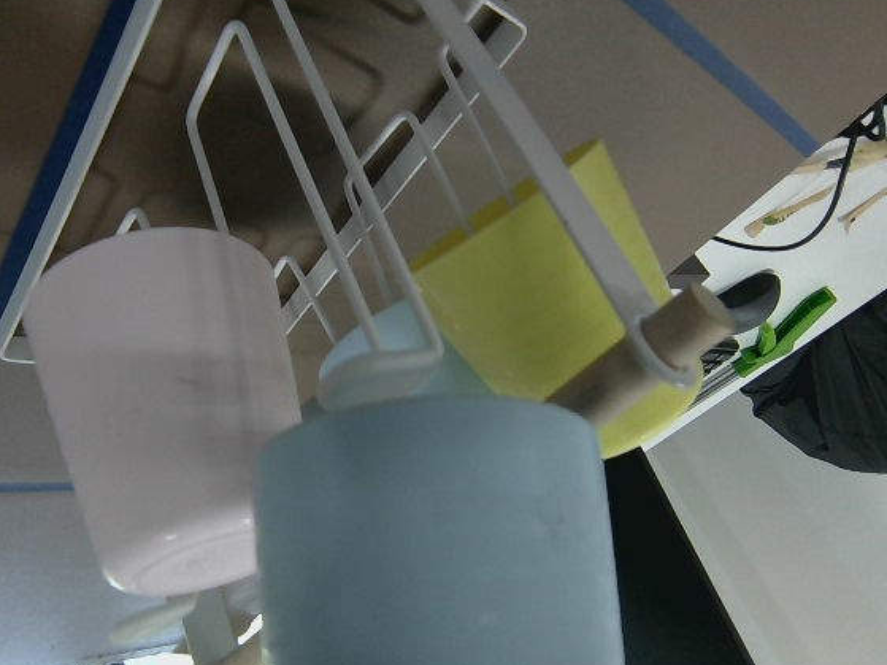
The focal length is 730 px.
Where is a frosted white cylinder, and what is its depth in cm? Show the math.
Pixel: (154, 330)
Edges: (131, 234), (224, 583)
Size in the image = sqrt((224 - 131)^2 + (583 - 234)^2) = 361 px
Actual size: about 10.2 cm
Depth = focal length * actual size / size in the image = 730 * 10.2 / 361 = 20.6 cm
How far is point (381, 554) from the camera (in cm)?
10.8
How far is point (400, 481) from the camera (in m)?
0.111
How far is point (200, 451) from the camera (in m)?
0.179
